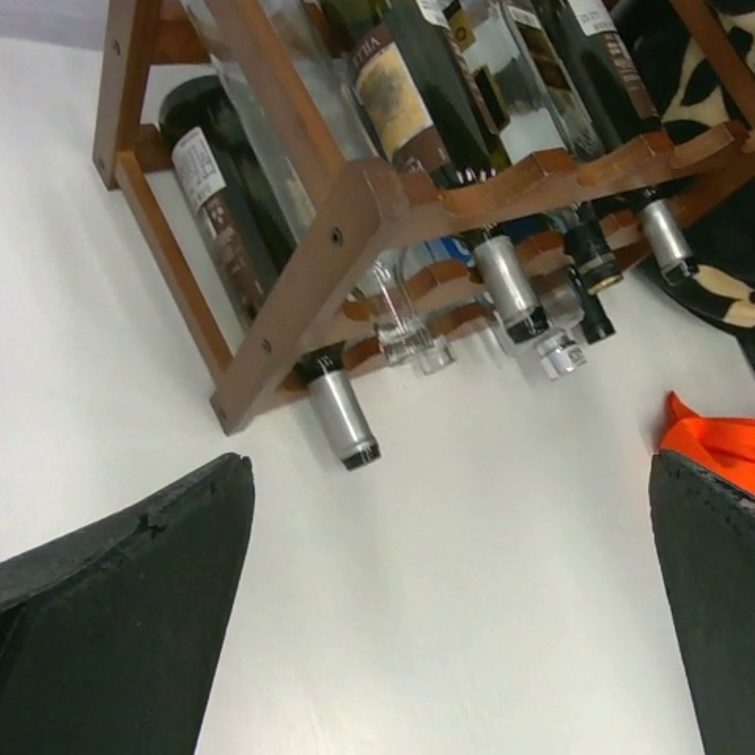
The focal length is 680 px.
How far ahead of the fingertips is the dark wine bottle at (416,90), measured along the gripper's pointing direction? Use inches.
Answer:
13.1
Given the gripper's current pointing direction, how far ahead of the fingertips is the labelled bottle at (518,71)? Use inches.
Answer:
15.6
Which way must you shift to be aligned with the dark wine bottle at (416,90): left or right?
Answer:
left
need to line the fingers up with the labelled bottle at (518,71), which way, left or right?
Answer:
right
